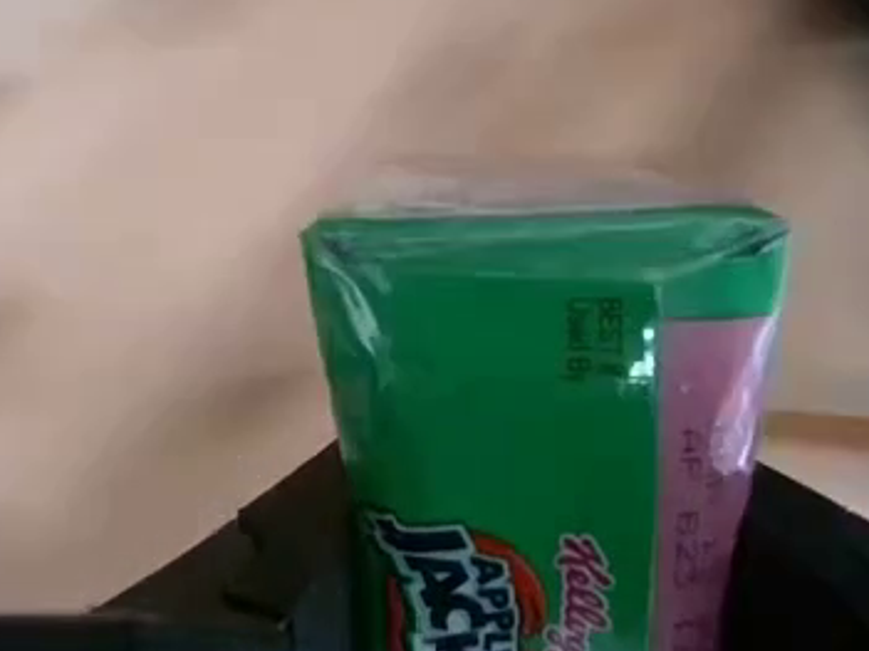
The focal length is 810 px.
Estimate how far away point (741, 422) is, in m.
0.074
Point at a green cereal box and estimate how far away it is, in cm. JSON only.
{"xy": [540, 478], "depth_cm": 7.3}
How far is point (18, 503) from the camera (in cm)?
30.1
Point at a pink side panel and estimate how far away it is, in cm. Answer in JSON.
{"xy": [724, 543], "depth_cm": 7.5}
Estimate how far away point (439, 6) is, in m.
0.407
